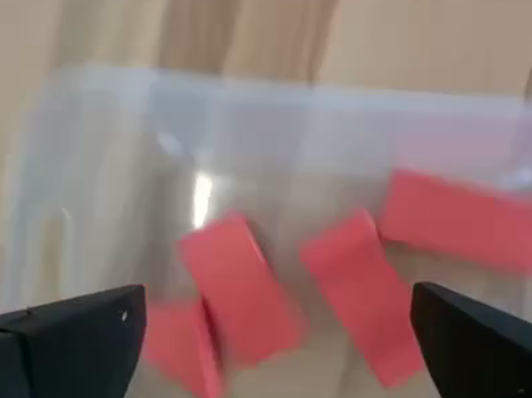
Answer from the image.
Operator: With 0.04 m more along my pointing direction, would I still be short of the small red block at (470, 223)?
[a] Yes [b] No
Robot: [a] Yes
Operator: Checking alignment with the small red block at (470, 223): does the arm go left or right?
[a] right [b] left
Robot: [a] right
